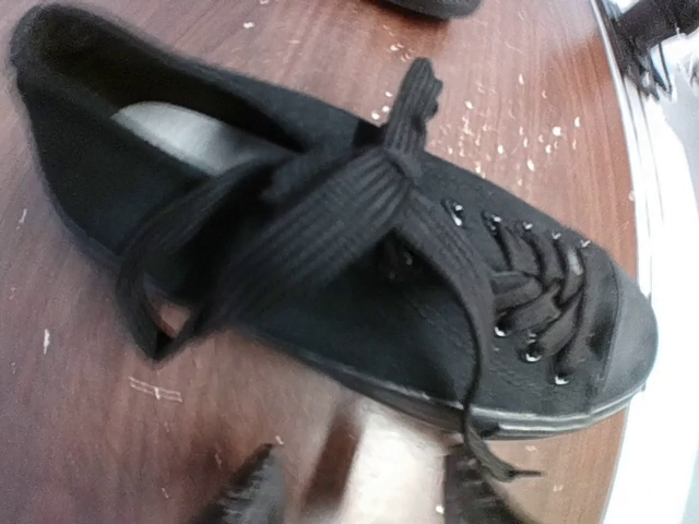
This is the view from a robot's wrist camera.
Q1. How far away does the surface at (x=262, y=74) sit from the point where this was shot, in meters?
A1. 0.141 m.

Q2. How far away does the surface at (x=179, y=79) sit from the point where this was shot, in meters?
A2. 0.080 m.

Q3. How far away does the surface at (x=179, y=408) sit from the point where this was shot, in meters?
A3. 0.105 m.

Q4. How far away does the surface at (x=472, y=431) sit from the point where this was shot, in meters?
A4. 0.107 m.

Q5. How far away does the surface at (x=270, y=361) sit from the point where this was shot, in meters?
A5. 0.119 m.

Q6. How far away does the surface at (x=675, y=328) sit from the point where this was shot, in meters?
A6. 0.207 m.

